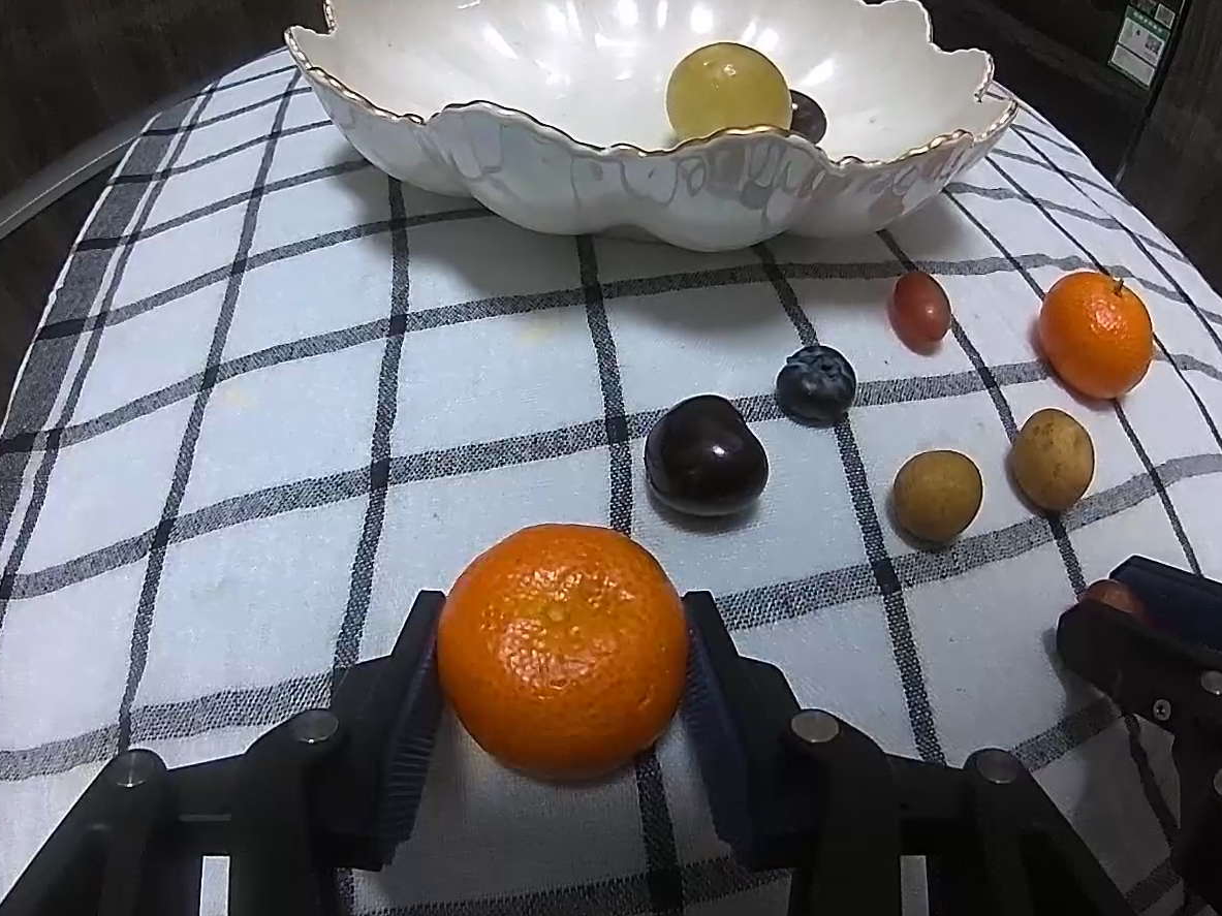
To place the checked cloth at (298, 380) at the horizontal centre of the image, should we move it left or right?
right
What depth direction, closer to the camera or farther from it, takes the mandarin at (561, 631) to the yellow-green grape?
farther
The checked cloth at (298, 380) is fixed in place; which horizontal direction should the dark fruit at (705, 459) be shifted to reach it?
left
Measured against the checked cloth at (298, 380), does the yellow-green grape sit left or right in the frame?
right
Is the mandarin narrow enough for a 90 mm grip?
Yes
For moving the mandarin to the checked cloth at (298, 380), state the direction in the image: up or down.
up
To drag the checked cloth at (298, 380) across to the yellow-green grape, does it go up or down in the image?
up
